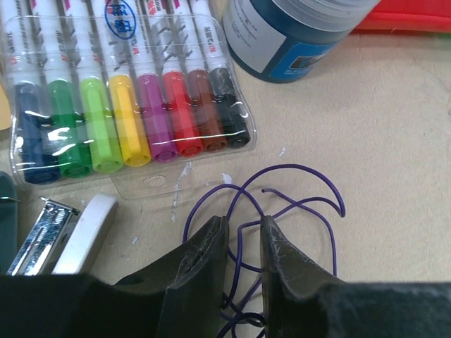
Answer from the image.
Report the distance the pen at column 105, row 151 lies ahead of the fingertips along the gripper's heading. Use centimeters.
1.2 cm

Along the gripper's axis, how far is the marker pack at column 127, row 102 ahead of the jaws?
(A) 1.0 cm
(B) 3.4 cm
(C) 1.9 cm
(B)

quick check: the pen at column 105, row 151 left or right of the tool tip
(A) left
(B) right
(A)

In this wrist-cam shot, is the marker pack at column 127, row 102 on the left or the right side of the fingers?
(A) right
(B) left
(B)

